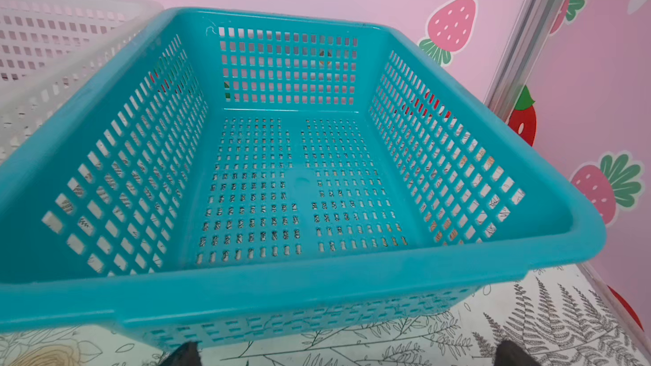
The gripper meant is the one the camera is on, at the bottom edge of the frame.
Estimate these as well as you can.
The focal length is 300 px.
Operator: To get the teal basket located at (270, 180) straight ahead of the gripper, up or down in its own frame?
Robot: Down.
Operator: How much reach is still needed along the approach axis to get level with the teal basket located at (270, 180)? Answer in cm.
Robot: 20.2 centimeters.
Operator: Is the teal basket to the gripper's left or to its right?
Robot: Left.
